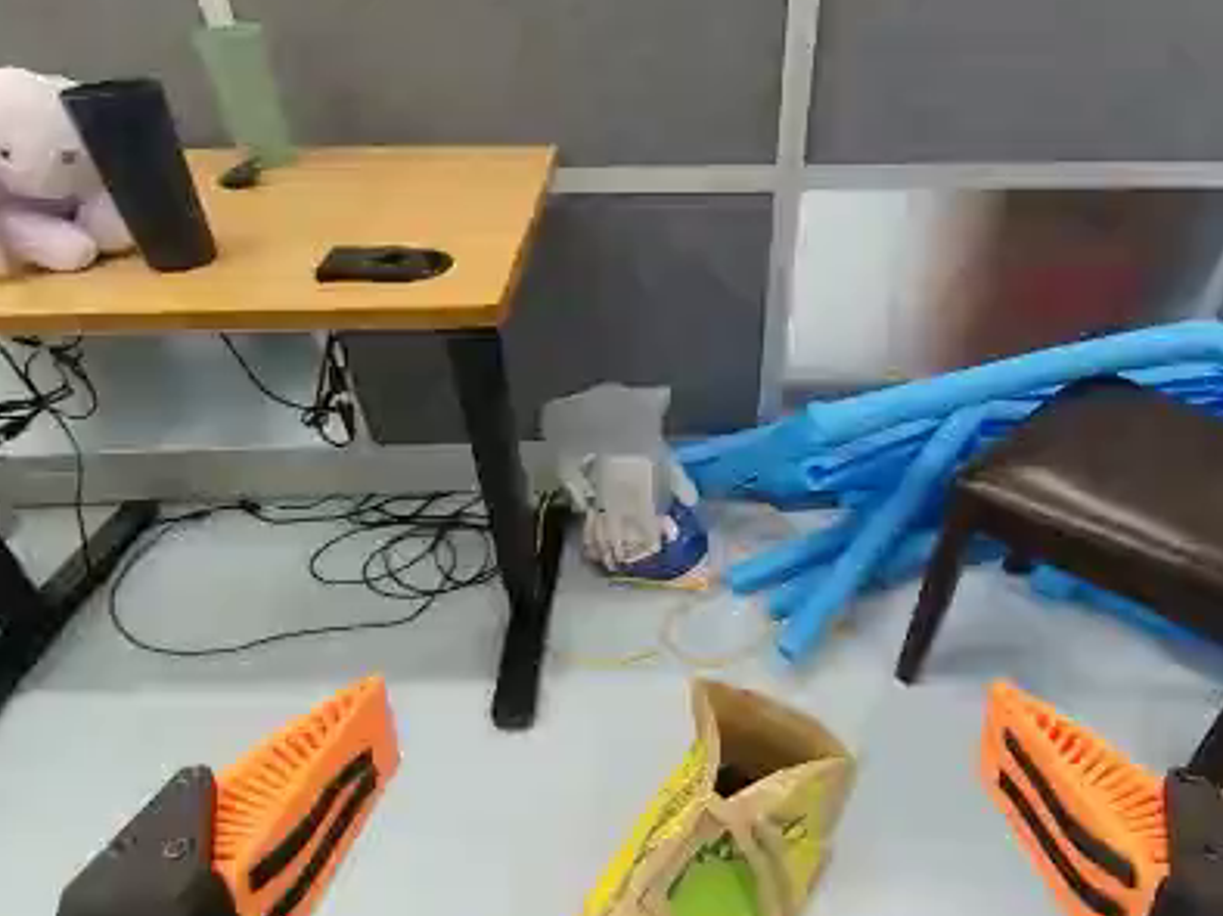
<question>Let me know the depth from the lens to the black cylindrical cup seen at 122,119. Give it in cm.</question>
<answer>66.1 cm.</answer>
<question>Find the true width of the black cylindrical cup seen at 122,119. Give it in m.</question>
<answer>0.075 m.</answer>
